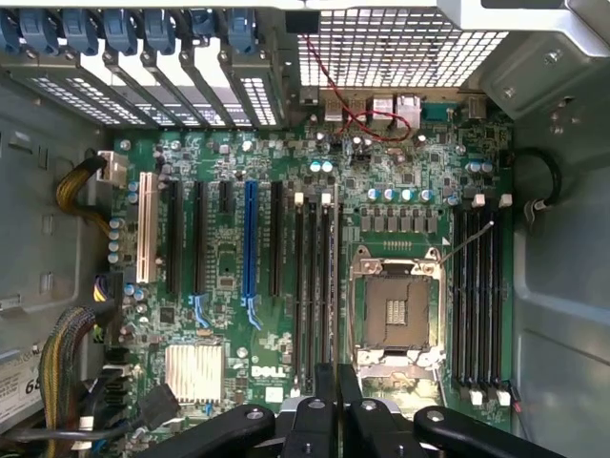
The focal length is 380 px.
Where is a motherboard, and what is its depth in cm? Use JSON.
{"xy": [274, 253], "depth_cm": 29.6}
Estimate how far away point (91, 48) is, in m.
0.192
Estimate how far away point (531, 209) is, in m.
0.273
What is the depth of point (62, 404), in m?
0.224
